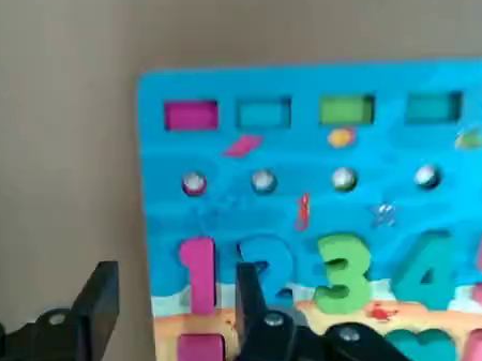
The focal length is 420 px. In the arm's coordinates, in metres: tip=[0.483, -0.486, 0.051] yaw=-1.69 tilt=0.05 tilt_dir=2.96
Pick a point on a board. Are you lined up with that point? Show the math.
Board: at (375, 186)
Going straight down, the gripper lands at: (183, 247)
Gap right in the picture ≈ 0.084 m
Gap up in the picture ≈ 0.028 m
Picture right, in the arm's axes = (cos(yaw), sin(yaw)) = (cos(-1.69), sin(-1.69)) = (-0.119, -0.993)
Picture up, in the arm's axes = (-sin(yaw), cos(yaw)) = (0.993, -0.119)
Move = gap right * picture right + gap up * picture up = 0.084 * (-0.119, -0.993) + 0.028 * (0.993, -0.119) = (0.018, -0.087) m
New position = tip + move = (0.483, -0.486) + (0.018, -0.087) = (0.501, -0.573) m
Length of the move = sqrt(0.018^2 + (-0.087)^2) = 0.089 m
Lined up (within 0.02 m)? 0.089 >= 0.02, so no
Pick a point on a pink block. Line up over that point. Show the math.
Pink block: at (199, 350)
Going straight down, the gripper lands at: (183, 247)
Gap right in the picture ≈ 0.007 m
Gap up in the picture ≈ -0.052 m
Picture right, in the arm's axes = (cos(yaw), sin(yaw)) = (cos(-1.69), sin(-1.69)) = (-0.119, -0.993)
Picture up, in the arm's axes = (-sin(yaw), cos(yaw)) = (0.993, -0.119)
Move = gap right * picture right + gap up * picture up = 0.007 * (-0.119, -0.993) + (-0.052) * (0.993, -0.119) = (-0.052, -0.001) m
New position = tip + move = (0.483, -0.486) + (-0.052, -0.001) = (0.431, -0.487) m
Length of the move = sqrt((-0.052)^2 + (-0.001)^2) = 0.052 m
Lined up already (within 0.02 m)? 0.052 >= 0.02, so no
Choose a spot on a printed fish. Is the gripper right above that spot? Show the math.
Printed fish: at (470, 138)
Going straight down, the gripper lands at: (183, 247)
Gap right in the picture ≈ 0.124 m
Gap up in the picture ≈ 0.049 m
Picture right, in the arm's axes = (cos(yaw), sin(yaw)) = (cos(-1.69), sin(-1.69)) = (-0.119, -0.993)
Picture up, in the arm's axes = (-sin(yaw), cos(yaw)) = (0.993, -0.119)
Move = gap right * picture right + gap up * picture up = 0.124 * (-0.119, -0.993) + 0.049 * (0.993, -0.119) = (0.034, -0.129) m
New position = tip + move = (0.483, -0.486) + (0.034, -0.129) = (0.517, -0.615) m
Length of the move = sqrt(0.034^2 + (-0.129)^2) = 0.133 m
Lined up (within 0.02 m)? 0.133 >= 0.02, so no
